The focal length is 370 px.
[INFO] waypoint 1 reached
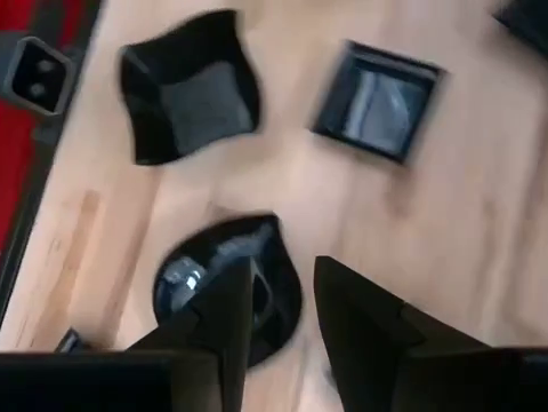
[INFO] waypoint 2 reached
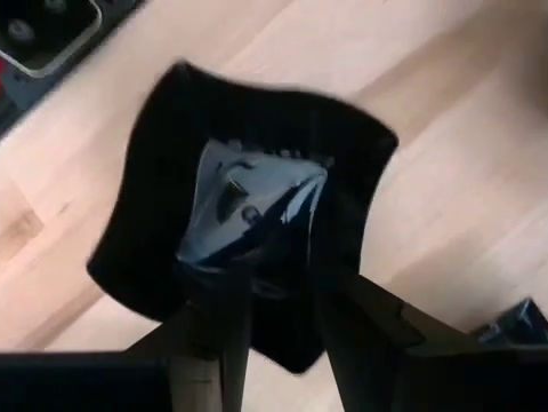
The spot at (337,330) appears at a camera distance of 8.4 centimeters.
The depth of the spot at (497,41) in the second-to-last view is 23.1 centimeters.
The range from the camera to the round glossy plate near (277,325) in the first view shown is 21.0 centimeters.
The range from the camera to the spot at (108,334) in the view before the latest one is 24.7 centimeters.
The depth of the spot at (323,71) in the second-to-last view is 24.8 centimeters.
